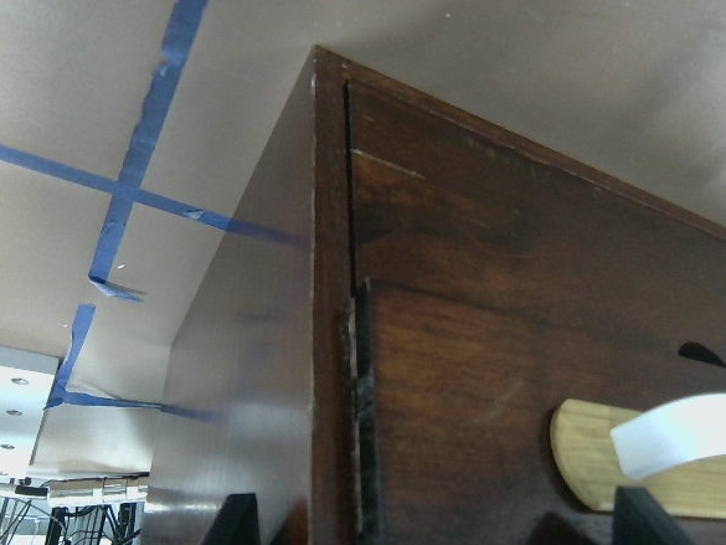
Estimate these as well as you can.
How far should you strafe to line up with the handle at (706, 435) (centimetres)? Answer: Right by 8.0 cm.
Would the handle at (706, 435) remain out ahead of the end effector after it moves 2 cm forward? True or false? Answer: False.
